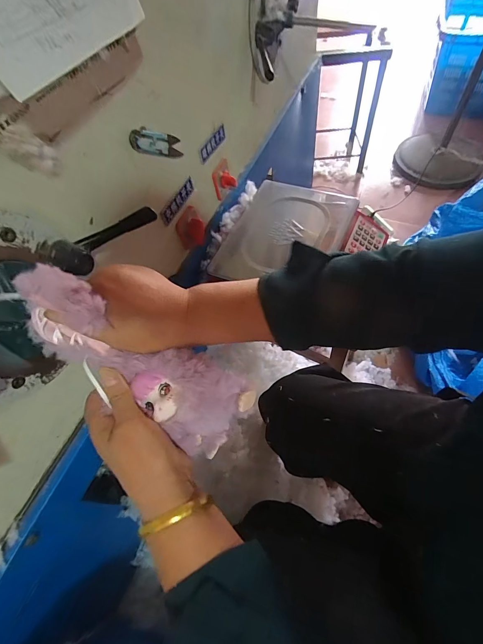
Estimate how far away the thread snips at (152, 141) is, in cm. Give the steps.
Opposite edges: (128, 137), (182, 153)
Physical span: about 8.1 cm
Span in pixels = sqrt((182 - 128)^2 + (153 - 137)^2) = 56 px
Focal length: about 310 px
Distance from the camera = focal length * physical span / span in pixels = 310 * 8.1 / 56 = 44.8 cm
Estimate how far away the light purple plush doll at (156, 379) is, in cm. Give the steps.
Opposite edges: (17, 276), (229, 432)
Physical span: about 23.2 cm
Span in pixels = sqrt((229 - 17)^2 + (432 - 276)^2) = 263 px
Distance from the camera = focal length * physical span / span in pixels = 310 * 23.2 / 263 = 27.3 cm
